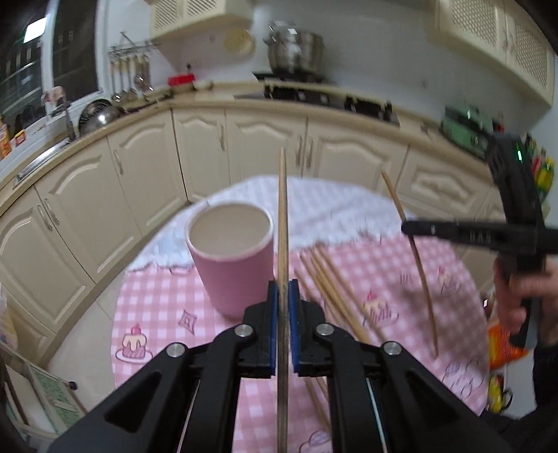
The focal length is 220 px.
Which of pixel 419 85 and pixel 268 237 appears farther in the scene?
pixel 419 85

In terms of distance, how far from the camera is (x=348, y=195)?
16.80 inches

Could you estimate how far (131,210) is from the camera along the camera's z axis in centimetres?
102.0

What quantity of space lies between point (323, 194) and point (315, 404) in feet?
1.19

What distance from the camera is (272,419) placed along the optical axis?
14.7 centimetres

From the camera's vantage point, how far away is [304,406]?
158mm

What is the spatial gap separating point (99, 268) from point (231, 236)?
115.2 cm

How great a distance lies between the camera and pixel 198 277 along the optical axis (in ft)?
0.89

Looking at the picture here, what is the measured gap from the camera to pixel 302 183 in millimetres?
449

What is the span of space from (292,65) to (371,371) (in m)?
1.13

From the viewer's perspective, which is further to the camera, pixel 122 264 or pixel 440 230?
pixel 122 264

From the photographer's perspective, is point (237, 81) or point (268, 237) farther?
point (237, 81)

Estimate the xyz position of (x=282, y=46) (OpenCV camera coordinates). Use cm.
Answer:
(1.5, -84.0, 76.3)

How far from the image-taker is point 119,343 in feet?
0.60

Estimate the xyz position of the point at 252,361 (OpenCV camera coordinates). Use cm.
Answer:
(-0.9, 4.6, 6.5)

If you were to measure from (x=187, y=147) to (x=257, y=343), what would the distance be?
1.29 m

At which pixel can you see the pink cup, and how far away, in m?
(231, 258), 0.164 m

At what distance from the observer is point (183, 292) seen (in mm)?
252
